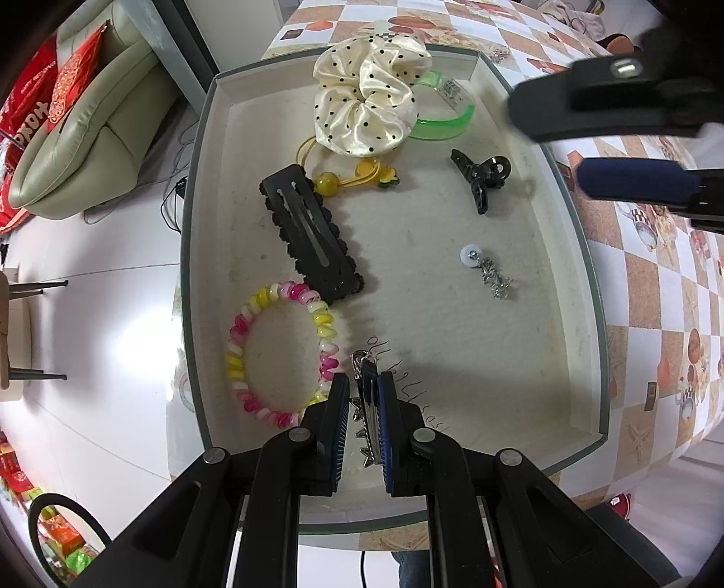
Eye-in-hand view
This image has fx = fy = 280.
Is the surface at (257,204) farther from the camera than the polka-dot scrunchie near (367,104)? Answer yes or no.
yes
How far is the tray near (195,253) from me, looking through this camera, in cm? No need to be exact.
12 cm
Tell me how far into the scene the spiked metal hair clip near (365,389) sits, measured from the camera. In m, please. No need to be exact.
0.12 m
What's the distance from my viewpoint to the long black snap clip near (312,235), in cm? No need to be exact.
14 cm
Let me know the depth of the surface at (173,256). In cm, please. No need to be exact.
74 cm
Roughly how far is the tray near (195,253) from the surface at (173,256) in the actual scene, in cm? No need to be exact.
83 cm
